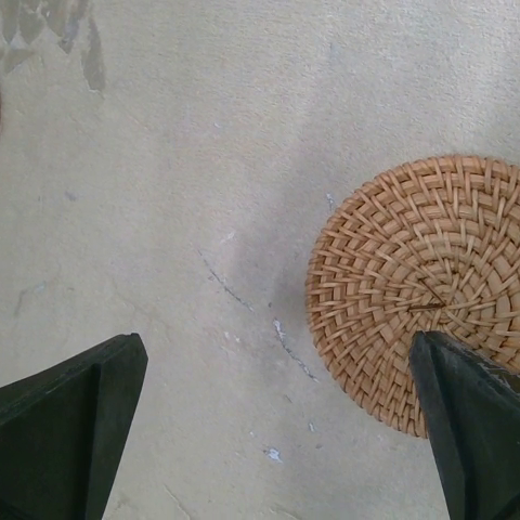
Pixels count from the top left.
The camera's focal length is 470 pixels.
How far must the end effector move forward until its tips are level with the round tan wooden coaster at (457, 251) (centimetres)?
2.5cm
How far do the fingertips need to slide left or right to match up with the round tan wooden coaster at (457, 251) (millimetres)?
right 59mm
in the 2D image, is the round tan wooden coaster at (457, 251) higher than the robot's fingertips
yes
